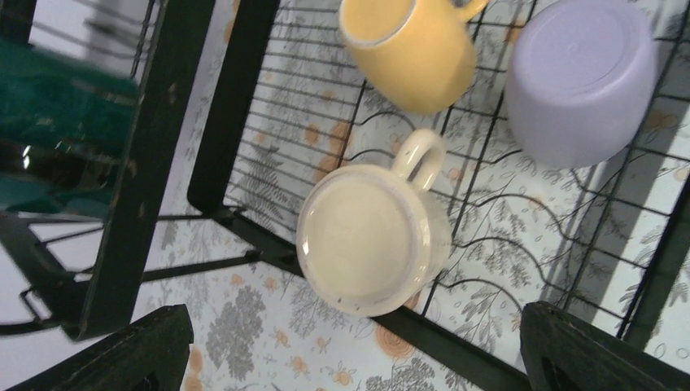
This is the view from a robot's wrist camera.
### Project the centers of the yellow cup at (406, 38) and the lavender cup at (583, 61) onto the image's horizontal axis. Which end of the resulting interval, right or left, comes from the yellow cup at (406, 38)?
left

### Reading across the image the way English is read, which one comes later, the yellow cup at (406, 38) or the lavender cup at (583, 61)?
the lavender cup

